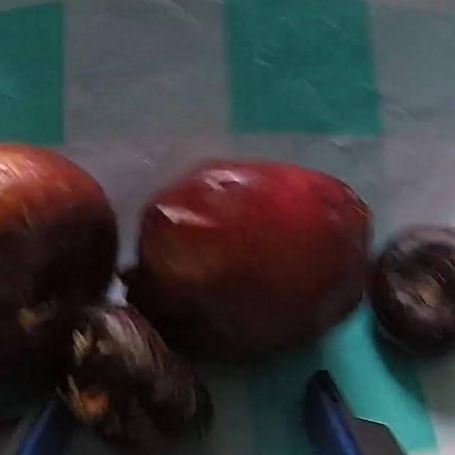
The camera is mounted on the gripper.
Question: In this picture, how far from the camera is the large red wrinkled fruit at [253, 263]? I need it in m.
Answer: 0.097 metres

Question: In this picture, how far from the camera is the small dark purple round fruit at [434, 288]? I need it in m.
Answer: 0.118 metres

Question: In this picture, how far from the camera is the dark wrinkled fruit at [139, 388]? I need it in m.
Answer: 0.095 metres

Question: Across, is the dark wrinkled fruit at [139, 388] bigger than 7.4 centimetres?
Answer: No

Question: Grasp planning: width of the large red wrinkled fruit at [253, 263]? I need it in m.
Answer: 0.056 metres

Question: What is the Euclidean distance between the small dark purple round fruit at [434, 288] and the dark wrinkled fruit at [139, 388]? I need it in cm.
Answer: 8.7 centimetres

